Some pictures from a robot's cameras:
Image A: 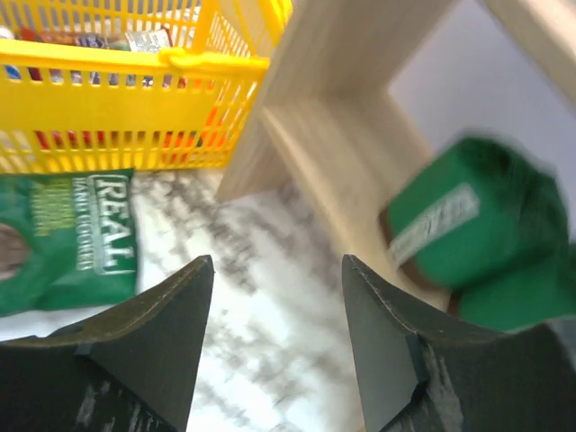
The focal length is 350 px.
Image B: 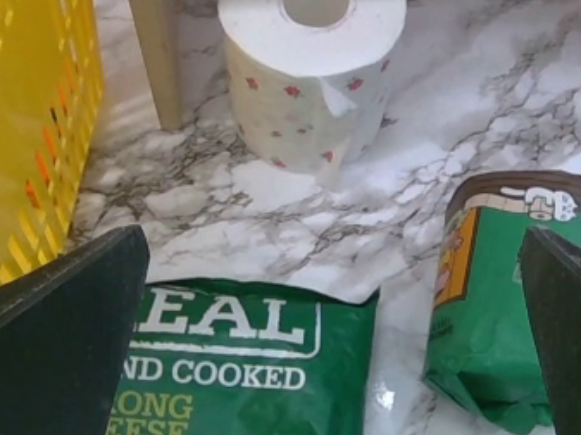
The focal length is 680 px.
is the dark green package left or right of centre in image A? Left
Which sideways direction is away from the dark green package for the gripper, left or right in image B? Left
